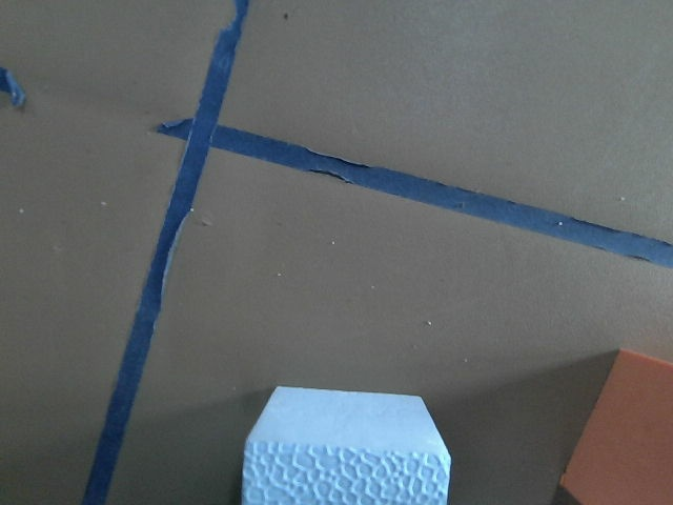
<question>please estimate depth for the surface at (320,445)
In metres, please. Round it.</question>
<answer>Approximately 0.14 m.</answer>
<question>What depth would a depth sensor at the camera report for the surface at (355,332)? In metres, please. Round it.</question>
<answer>Estimated at 0.20 m.</answer>
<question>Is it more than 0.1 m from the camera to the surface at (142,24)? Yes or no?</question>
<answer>Yes.</answer>
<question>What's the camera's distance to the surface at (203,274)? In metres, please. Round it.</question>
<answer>I'd say 0.20 m.</answer>
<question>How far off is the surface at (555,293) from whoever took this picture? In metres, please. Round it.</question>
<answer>Its depth is about 0.20 m.</answer>
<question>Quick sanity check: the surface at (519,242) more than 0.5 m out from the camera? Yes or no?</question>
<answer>No.</answer>
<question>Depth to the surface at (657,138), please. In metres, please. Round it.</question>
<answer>Roughly 0.20 m from the viewpoint.</answer>
